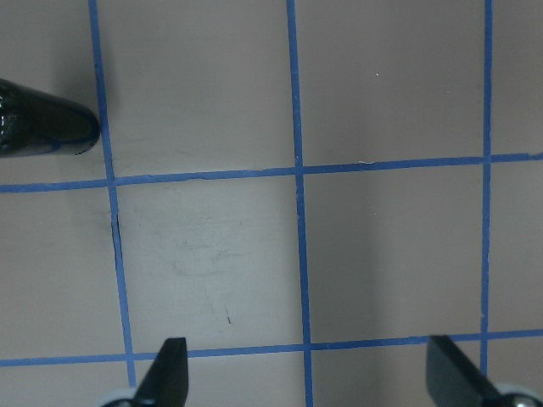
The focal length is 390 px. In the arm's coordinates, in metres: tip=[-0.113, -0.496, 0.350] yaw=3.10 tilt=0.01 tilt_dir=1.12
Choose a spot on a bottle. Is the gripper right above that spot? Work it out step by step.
Bottle: at (40, 123)
Where the gripper would land: (284, 219)
Gap right in the picture ≈ -0.232 m
Gap up in the picture ≈ 0.112 m
Picture right, in the arm's axes = (cos(yaw), sin(yaw)) = (cos(3.10), sin(3.10)) = (-0.999, 0.042)
Picture up, in the arm's axes = (-sin(yaw), cos(yaw)) = (-0.042, -0.999)
Move = gap right × picture right + gap up × picture up = -0.232 × (-0.999, 0.042) + 0.112 × (-0.042, -0.999) = (0.227, -0.122) m
Target = tip + move = (-0.113, -0.496) + (0.227, -0.122) = (0.114, -0.618) m
Length of the move = √(0.227² + (-0.122)²) = 0.258 m
Lined up (within 0.02 m)? 0.258 ≥ 0.02, so no
